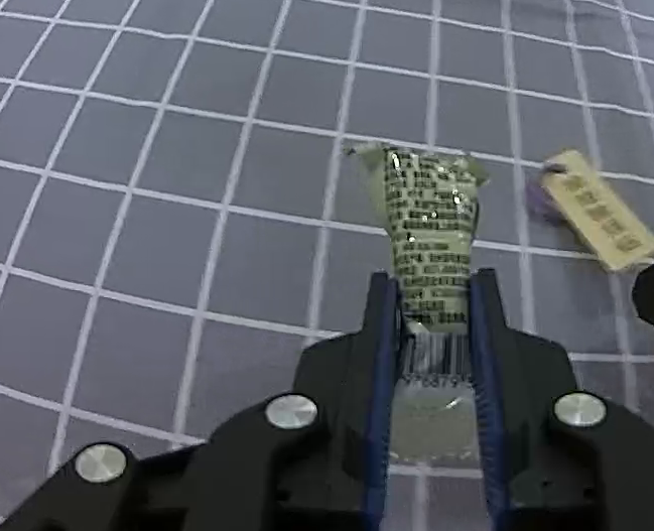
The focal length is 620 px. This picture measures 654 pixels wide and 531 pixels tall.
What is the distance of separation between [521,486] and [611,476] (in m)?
0.011

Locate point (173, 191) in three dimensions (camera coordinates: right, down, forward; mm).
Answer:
(-50, -22, 195)

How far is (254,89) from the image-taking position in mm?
218

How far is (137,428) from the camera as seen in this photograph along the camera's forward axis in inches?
6.26

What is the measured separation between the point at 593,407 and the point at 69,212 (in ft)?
0.542

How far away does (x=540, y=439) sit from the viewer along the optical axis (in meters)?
0.079

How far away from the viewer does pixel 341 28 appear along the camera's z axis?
23.8 cm

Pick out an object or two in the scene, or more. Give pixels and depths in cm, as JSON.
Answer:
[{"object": "crinkly foil wrapper", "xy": [429, 227], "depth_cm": 11.7}, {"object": "tablecloth", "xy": [100, 188], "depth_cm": 19.3}]

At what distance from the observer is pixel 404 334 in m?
0.112

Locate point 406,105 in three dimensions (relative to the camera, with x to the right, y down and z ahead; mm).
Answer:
(29, -59, 221)

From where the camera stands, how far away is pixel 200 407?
164 millimetres

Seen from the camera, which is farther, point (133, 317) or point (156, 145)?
point (156, 145)

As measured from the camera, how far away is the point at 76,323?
17.1 cm

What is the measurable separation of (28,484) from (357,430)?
0.115 m

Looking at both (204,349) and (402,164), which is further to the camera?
(204,349)

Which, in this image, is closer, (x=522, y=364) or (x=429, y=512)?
(x=522, y=364)

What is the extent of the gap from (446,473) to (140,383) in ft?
0.279

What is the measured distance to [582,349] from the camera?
17.9cm
